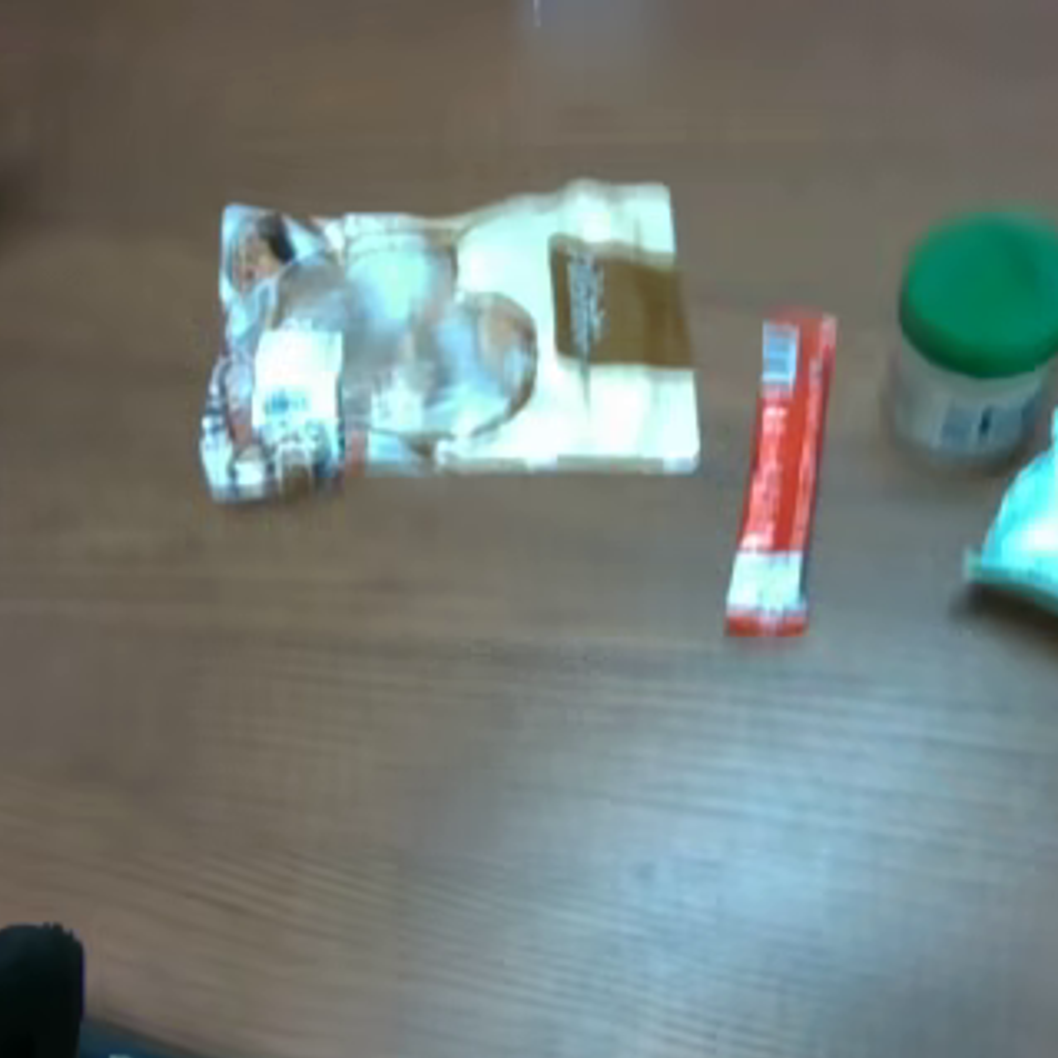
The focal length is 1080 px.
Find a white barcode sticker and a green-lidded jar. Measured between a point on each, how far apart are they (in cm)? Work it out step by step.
White barcode sticker: at (784, 343), depth ≈ 49.2 cm
Green-lidded jar: at (996, 280), depth ≈ 39.7 cm
Difference across the image ≈ 6.3 cm
Depth difference = 49.2 - 39.7 = 9.5 cm
Distance = √(difference across the image² + depth difference²) = √(6.3² + 9.5²) = 11.4 cm
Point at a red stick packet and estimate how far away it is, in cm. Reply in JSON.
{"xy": [767, 608], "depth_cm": 44.2}
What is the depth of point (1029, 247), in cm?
40.0
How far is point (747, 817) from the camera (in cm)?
41.5
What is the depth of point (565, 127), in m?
0.57
